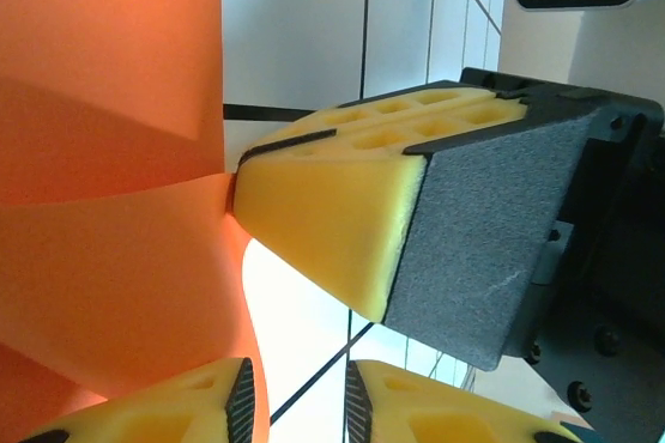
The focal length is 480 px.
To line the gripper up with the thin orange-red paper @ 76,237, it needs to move 41 mm left.
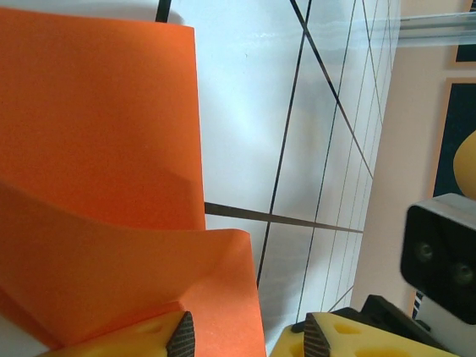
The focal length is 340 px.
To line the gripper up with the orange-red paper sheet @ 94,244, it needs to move 32 mm left.
